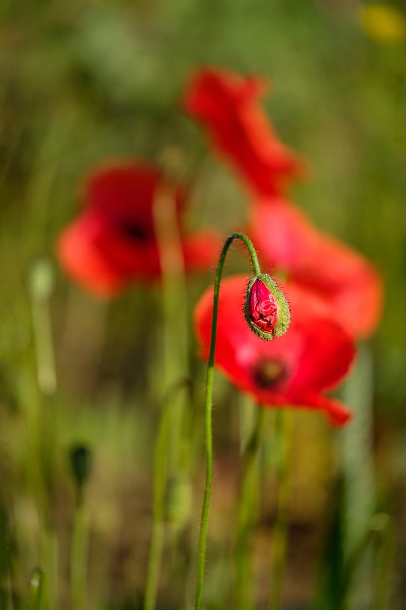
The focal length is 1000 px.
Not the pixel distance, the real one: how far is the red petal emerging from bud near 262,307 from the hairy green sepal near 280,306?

I'd say 0.6 centimeters.

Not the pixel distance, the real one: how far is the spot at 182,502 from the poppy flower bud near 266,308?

I'd say 10.1 centimeters.

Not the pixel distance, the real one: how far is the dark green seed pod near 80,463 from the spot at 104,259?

I'd say 16.4 centimeters.

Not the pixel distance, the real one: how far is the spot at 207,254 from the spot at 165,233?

I'd say 2.4 centimeters.

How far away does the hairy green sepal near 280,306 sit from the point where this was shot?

Looks like 29.1 centimeters.

